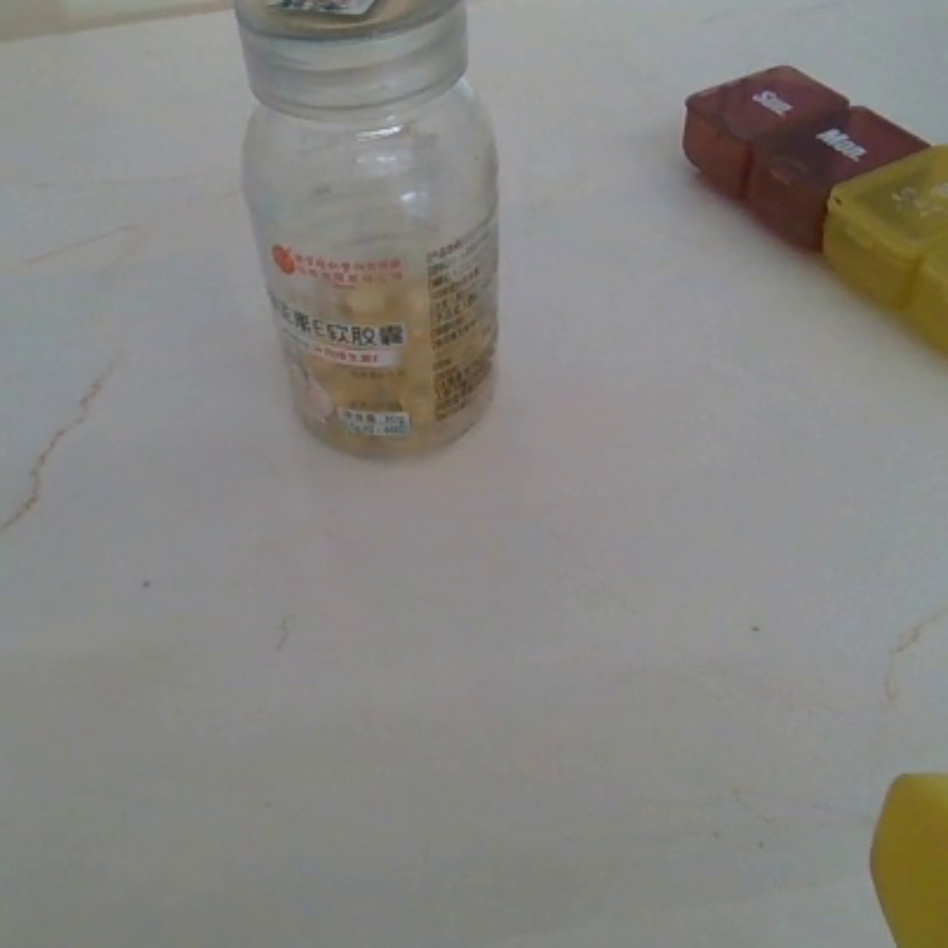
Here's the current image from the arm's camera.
1. Would you be wrong to say the containers near [911, 212] is in neither the centre nor the right of the picture?
yes
2. Suppose the photo fades out column by column, beginning on the left. Is the containers near [911, 212] gone before the middle of the picture?
no
